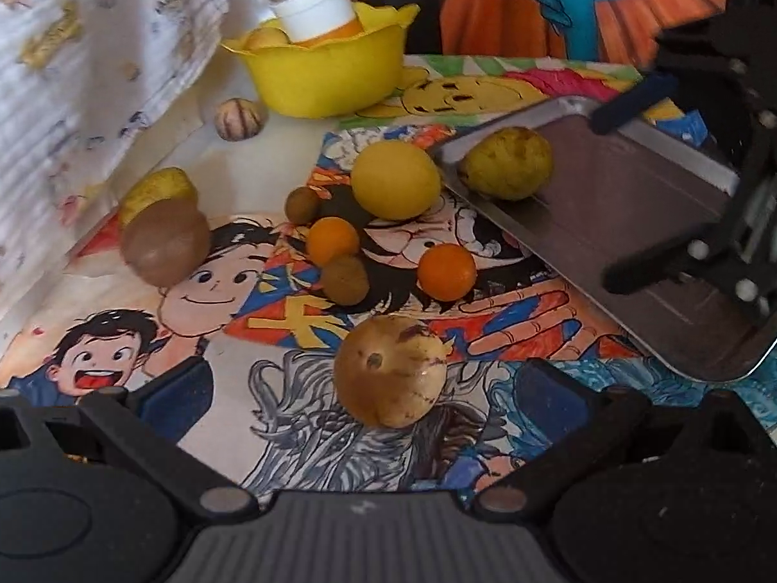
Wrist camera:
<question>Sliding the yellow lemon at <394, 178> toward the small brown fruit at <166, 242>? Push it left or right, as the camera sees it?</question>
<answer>Left.</answer>
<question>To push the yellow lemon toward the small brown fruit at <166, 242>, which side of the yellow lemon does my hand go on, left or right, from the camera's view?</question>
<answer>Right.</answer>
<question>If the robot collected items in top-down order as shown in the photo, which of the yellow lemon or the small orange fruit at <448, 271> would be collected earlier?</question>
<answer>The yellow lemon.</answer>
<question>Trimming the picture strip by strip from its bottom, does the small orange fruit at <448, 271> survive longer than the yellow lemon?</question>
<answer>No.</answer>
